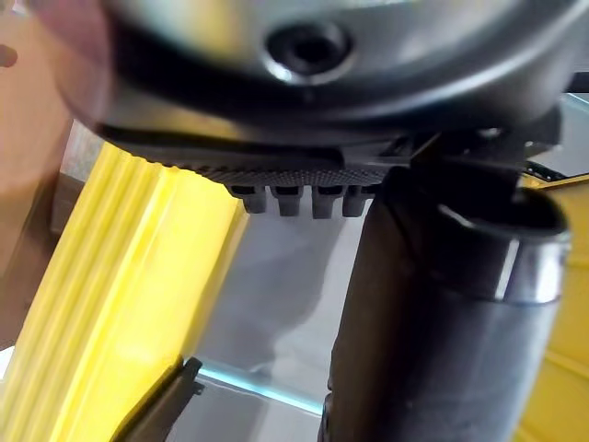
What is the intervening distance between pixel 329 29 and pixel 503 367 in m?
0.064

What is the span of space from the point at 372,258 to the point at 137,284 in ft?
0.546

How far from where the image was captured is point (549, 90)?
46 mm

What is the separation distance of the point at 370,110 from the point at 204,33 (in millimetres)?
29

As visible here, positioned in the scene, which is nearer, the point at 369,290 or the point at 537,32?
the point at 537,32

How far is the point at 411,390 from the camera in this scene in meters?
0.052

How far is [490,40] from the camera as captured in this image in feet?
0.133

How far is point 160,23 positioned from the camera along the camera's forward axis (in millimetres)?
41

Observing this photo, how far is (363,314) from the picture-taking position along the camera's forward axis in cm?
6.3

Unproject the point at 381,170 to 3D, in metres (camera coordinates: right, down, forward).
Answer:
(0.019, -0.017, 0.071)

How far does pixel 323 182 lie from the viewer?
8.6cm

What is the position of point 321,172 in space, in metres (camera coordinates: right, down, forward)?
(0.004, -0.017, 0.074)

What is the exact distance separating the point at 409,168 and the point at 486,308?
0.103 feet

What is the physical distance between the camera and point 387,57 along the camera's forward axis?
0.141ft

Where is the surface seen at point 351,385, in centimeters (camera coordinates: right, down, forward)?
(1.0, 3.6, 6.7)

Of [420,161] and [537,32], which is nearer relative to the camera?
[537,32]

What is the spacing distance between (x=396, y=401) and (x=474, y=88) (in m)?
0.058

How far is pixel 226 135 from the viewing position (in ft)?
0.178

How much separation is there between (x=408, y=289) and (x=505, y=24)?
0.042 metres

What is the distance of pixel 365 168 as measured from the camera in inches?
2.72
